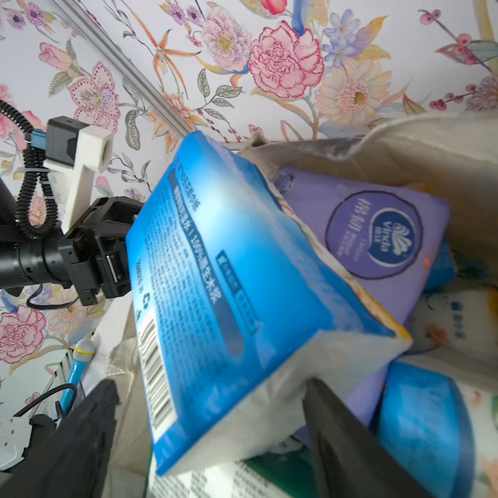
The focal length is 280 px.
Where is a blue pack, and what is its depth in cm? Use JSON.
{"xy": [255, 317], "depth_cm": 8.2}
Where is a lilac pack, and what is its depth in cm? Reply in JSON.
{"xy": [377, 225], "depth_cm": 14.0}
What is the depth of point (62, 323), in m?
0.853
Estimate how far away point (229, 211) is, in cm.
11.2
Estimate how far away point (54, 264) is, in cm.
25.6
